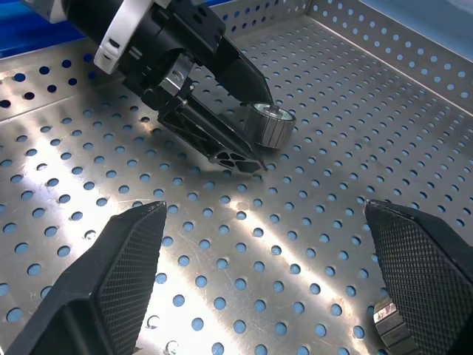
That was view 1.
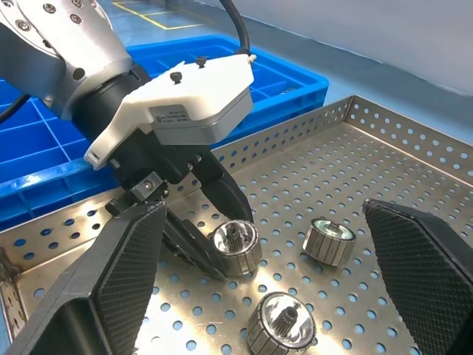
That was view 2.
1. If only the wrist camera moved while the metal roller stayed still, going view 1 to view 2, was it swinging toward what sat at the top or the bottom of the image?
the top
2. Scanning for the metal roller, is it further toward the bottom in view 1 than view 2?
no
